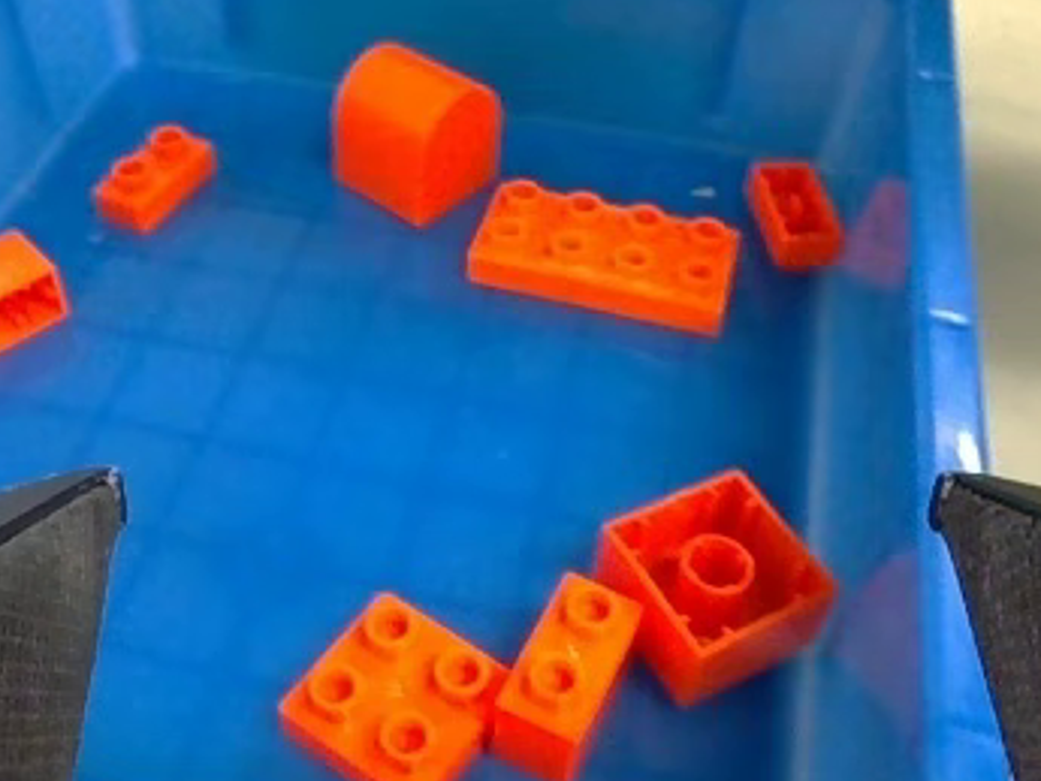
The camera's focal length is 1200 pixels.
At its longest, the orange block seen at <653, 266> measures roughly 5.8 cm.
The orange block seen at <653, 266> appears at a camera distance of 27.6 cm.
